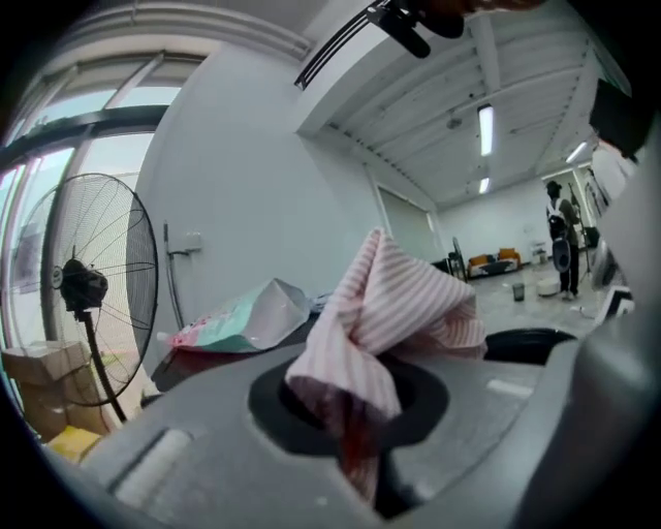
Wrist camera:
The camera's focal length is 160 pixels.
**Question:** What's the camera-distance offset of the spot at (x=463, y=196) beyond the spot at (x=321, y=130) in meters?
**Answer:** 2.52 m

**Question:** What depth does the camera see the spot at (x=460, y=232) at in meters?
**Answer:** 4.24 m

**Question:** How much distance separates the camera from the spot at (x=391, y=176) in meters?
**Answer:** 2.57 m

